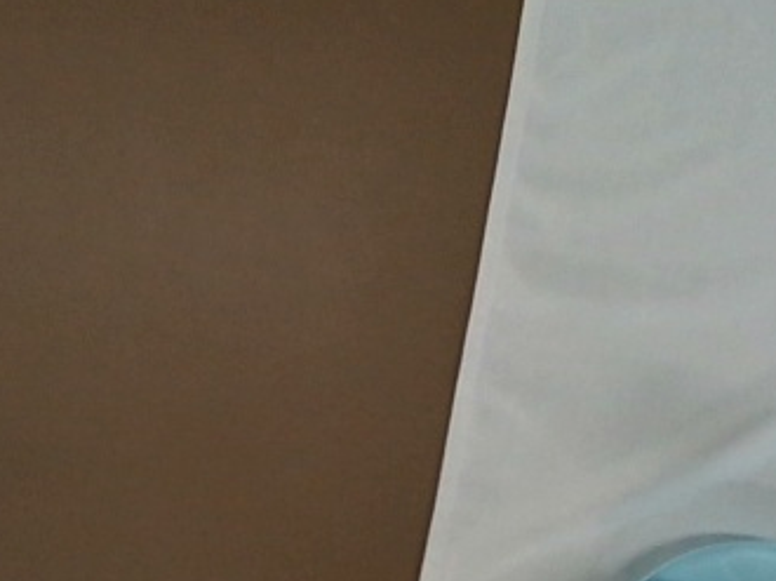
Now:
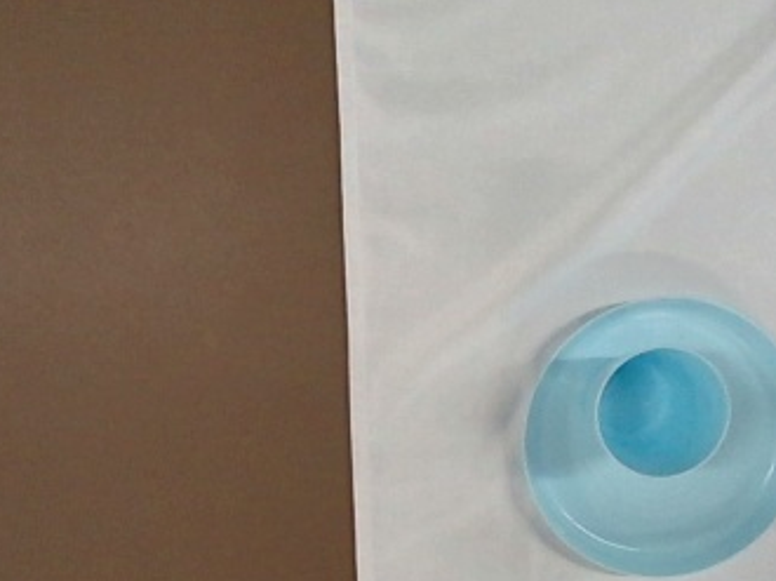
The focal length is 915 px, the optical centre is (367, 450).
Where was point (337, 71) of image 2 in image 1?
[485, 231]
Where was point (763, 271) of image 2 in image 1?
out of view
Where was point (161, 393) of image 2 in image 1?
[233, 513]
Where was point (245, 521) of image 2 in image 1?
out of view
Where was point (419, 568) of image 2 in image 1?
out of view
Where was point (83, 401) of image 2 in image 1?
[154, 501]
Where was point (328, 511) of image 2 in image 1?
out of view
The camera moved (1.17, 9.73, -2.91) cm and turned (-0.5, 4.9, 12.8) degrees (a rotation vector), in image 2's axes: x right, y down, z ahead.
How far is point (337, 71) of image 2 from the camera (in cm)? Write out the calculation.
Same point in image 1: (485, 231)
Lens distortion: small
With the camera's turn undone = (485, 231) rotated by (0.5, -4.9, -12.8) degrees = (355, 212)
Parallax in y = 212 − 71 = 141 px
Pixels from centre = 212 − 450 = -238 px
Depth = (focal length × move down − pixels from centre × move ahead) ÷ parallax = (915 × 9.73 − (-238) × (-2.91)) ÷ 141 = (8902.95 − 692.58) ÷ 141 = 8210.37 ÷ 141 = 58.2 cm
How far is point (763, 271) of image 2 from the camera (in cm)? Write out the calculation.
Same point in image 1: out of view, so can't triangulate
Depth ≈ 59.3 cm
